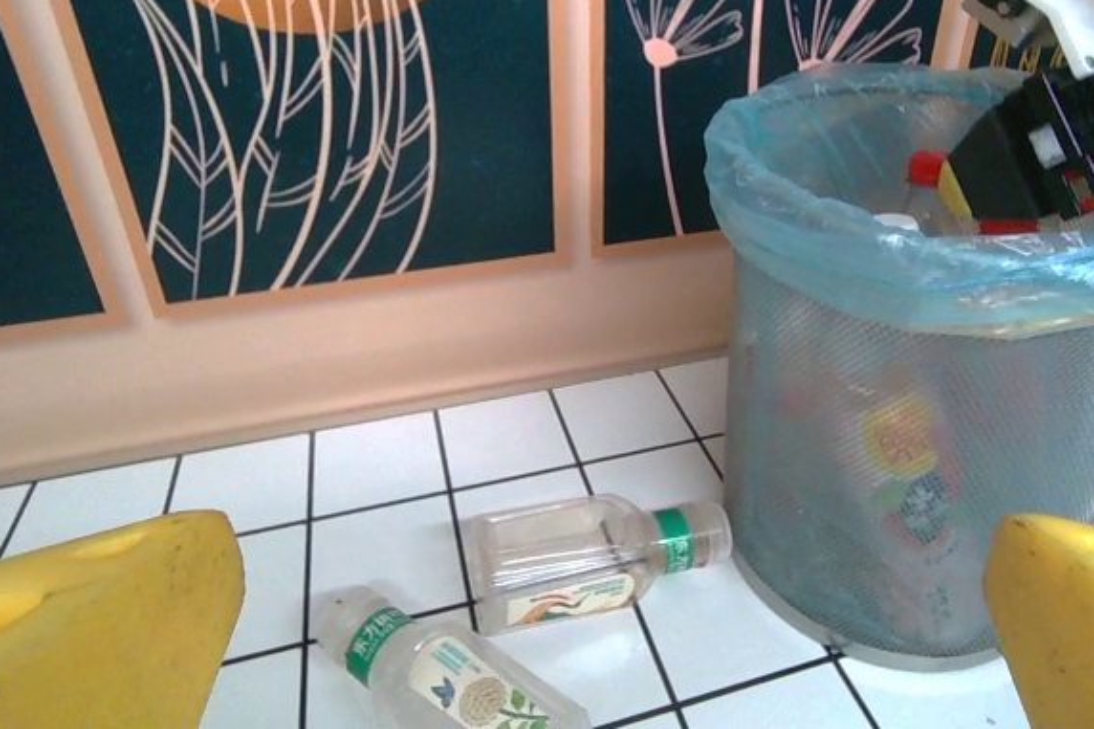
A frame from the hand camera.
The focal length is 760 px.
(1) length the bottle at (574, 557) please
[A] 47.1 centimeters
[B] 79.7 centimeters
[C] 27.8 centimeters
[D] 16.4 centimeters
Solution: D
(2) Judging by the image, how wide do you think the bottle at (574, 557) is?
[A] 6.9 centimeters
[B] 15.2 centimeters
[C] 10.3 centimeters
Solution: A
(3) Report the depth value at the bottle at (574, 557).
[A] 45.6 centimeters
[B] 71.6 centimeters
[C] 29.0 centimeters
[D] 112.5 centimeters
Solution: A
